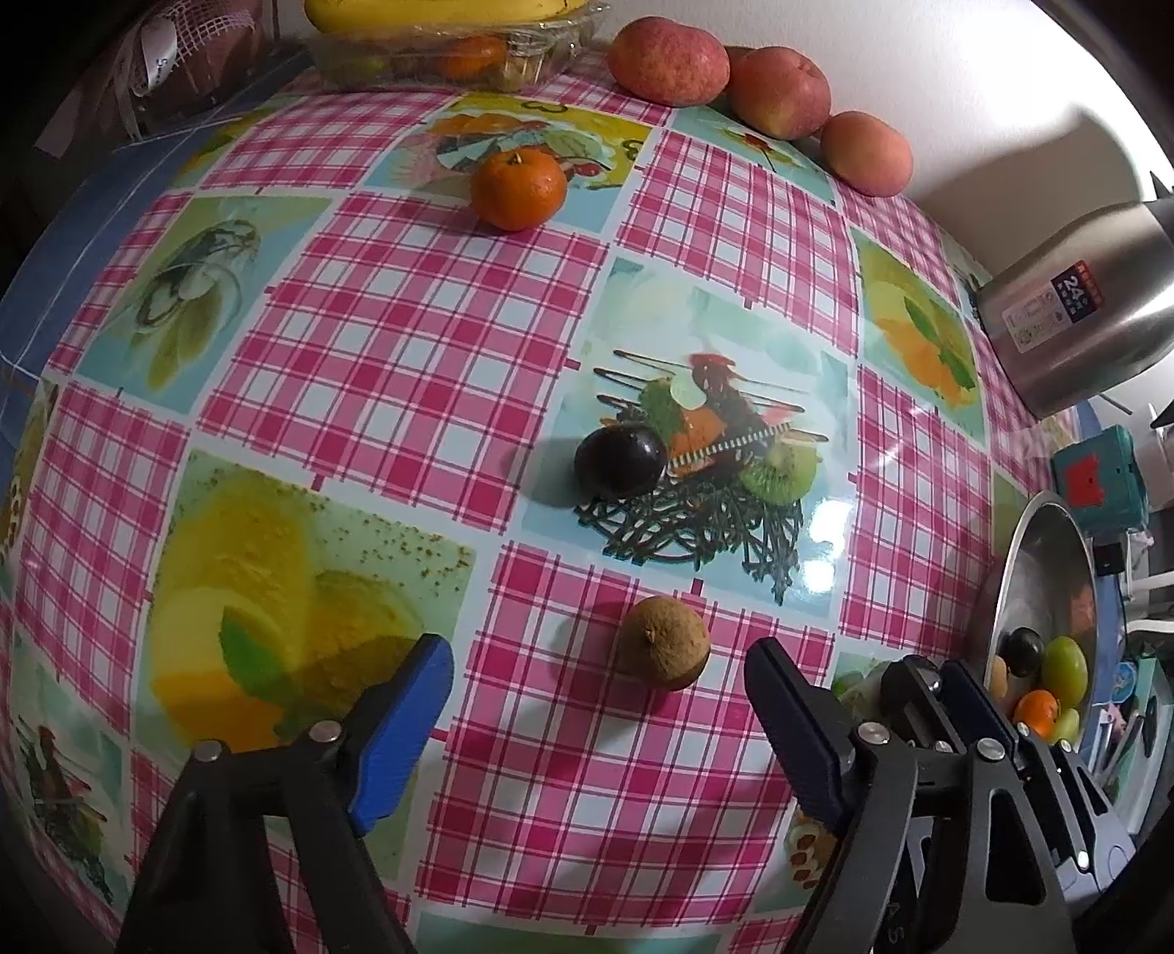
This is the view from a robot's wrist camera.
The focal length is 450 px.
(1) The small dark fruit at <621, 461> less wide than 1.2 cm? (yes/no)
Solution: no
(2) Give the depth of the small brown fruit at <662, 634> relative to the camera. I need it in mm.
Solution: approx. 113 mm
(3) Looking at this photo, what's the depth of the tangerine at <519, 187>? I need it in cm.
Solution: approx. 12.8 cm
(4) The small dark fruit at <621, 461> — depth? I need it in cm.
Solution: approx. 12.1 cm
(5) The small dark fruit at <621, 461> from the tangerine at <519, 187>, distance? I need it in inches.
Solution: approx. 4.3 in
